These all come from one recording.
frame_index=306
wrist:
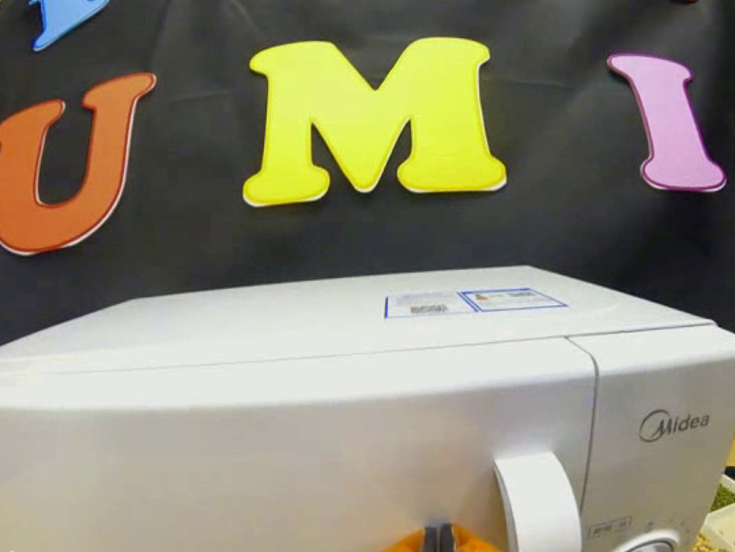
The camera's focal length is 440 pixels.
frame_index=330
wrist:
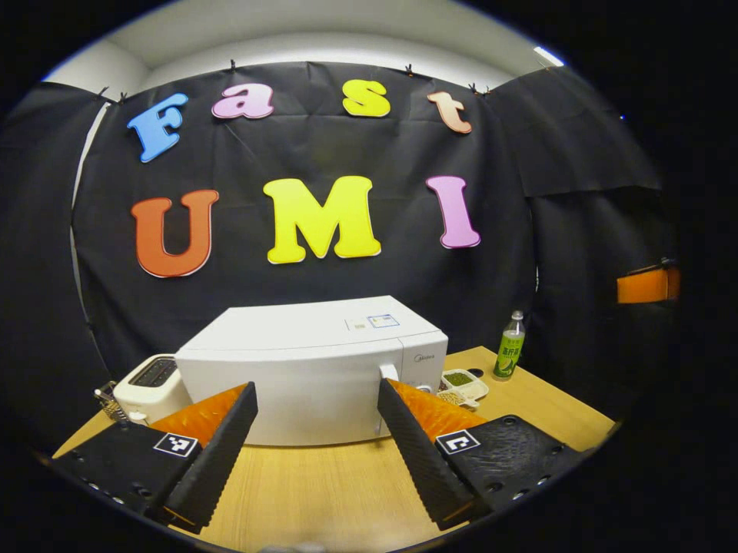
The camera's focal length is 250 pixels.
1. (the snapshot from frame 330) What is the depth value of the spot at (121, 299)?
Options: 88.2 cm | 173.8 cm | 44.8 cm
44.8 cm
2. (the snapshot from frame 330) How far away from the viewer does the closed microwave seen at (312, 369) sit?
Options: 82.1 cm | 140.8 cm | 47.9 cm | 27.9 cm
27.9 cm
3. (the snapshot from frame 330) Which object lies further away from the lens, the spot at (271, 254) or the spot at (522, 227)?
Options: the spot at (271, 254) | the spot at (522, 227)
the spot at (522, 227)
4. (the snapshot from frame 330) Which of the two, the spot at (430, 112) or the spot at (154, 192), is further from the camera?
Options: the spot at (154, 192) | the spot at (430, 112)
the spot at (430, 112)
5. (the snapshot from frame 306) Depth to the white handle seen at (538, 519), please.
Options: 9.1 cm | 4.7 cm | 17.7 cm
9.1 cm
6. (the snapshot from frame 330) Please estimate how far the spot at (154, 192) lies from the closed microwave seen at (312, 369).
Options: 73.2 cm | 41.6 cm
73.2 cm
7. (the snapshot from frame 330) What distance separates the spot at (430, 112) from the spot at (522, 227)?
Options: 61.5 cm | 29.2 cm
61.5 cm
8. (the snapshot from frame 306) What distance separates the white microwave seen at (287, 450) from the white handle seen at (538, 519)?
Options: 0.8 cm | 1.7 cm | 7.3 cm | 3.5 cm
7.3 cm
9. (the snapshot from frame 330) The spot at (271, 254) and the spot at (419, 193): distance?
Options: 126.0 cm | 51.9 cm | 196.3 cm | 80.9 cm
51.9 cm
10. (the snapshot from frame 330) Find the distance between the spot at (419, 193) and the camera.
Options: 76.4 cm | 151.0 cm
76.4 cm
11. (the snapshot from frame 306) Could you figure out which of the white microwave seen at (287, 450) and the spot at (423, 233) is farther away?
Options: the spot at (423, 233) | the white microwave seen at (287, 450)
the spot at (423, 233)
